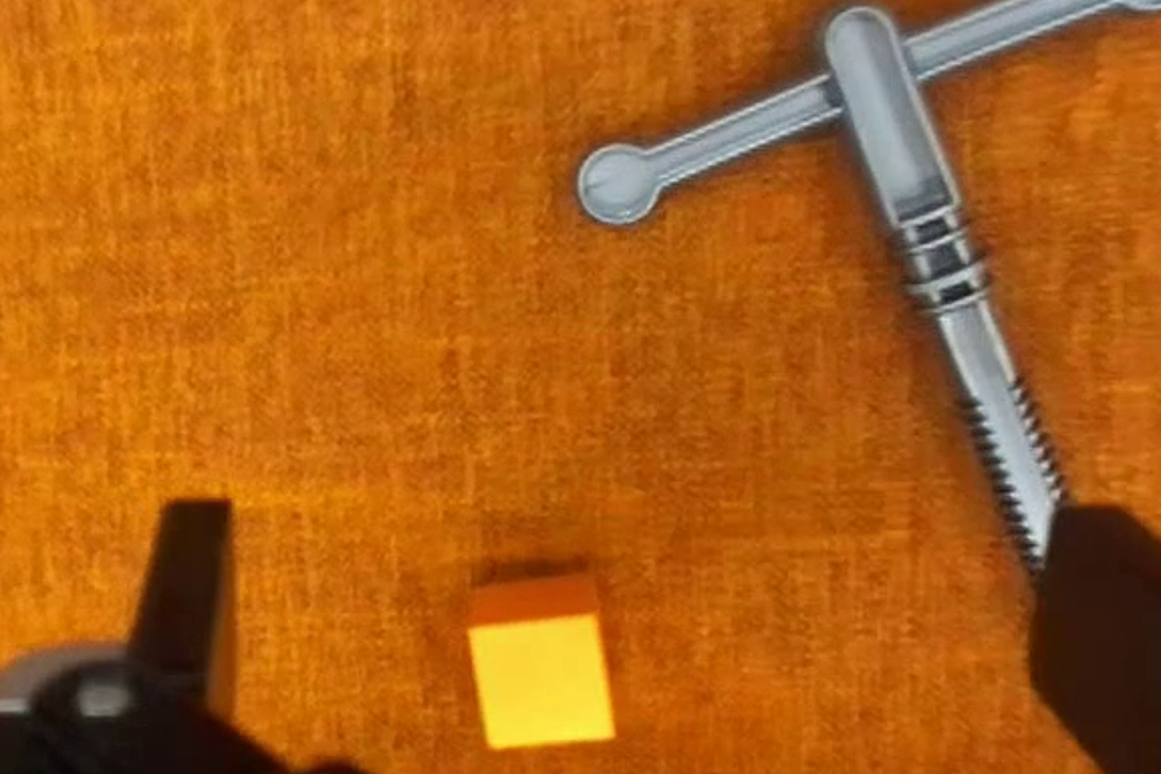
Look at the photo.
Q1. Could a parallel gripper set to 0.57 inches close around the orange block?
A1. No.

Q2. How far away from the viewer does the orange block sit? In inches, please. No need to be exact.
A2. 11 inches.

